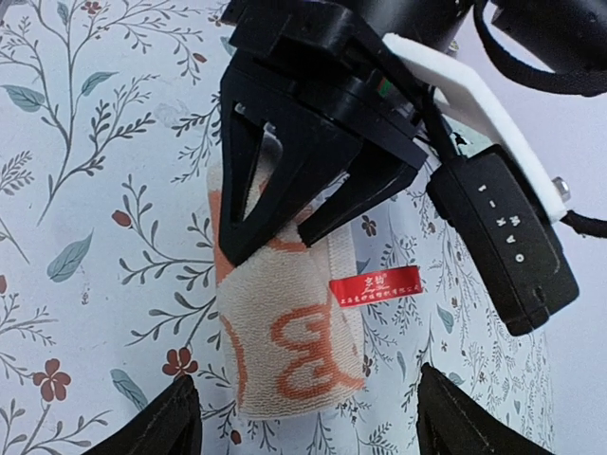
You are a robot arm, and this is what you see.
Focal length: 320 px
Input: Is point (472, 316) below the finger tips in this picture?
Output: No.
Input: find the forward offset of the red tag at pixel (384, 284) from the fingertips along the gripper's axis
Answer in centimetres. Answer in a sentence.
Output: Looking down the gripper's axis, the fingertips are behind the red tag at pixel (384, 284) by 6.7 cm.
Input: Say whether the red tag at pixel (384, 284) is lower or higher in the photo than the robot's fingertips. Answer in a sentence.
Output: The red tag at pixel (384, 284) is higher in the photo.
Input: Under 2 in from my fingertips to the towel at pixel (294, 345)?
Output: Yes.
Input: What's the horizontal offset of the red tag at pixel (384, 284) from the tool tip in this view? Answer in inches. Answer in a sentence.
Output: Lining my fingers up with the red tag at pixel (384, 284) takes a sideways move of 1.5 in right.
